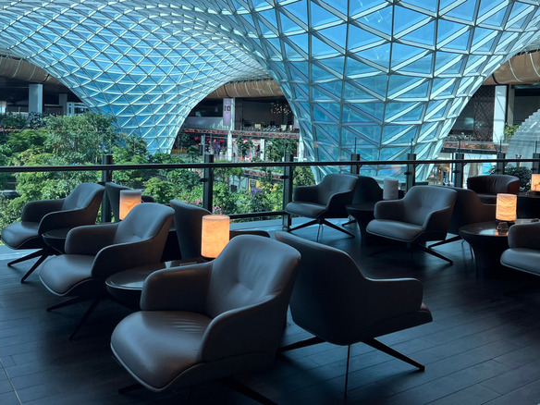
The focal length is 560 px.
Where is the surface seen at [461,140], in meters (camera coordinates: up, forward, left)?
(4.05, 36.31, -12.45)

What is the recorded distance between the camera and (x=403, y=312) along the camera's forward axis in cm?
380

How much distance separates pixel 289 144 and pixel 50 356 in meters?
38.0

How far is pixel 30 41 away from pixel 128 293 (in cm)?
3209

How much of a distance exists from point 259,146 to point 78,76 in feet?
52.6

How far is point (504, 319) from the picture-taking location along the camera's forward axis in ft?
16.4

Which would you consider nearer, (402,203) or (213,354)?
(213,354)

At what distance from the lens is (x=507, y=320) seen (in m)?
4.96

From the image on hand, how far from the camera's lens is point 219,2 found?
18.2 meters

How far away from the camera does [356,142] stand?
22.3 metres

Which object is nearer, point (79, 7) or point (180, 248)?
point (180, 248)

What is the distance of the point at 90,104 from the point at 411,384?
3917 cm

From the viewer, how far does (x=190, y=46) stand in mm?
33173

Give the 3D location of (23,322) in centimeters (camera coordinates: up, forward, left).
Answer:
(-99, 459, 204)

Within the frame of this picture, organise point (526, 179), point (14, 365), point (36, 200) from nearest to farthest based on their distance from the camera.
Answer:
1. point (14, 365)
2. point (36, 200)
3. point (526, 179)

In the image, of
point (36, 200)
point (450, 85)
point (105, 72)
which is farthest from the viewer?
point (105, 72)

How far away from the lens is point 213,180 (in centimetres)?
831

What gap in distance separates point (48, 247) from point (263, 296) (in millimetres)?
3681

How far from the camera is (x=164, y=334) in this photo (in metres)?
3.16

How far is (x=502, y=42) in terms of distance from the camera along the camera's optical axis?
19456mm

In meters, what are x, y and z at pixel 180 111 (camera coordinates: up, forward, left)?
(7.06, 43.18, 6.92)

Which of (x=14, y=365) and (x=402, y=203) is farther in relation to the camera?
(x=402, y=203)

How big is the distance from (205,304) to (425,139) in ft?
69.9
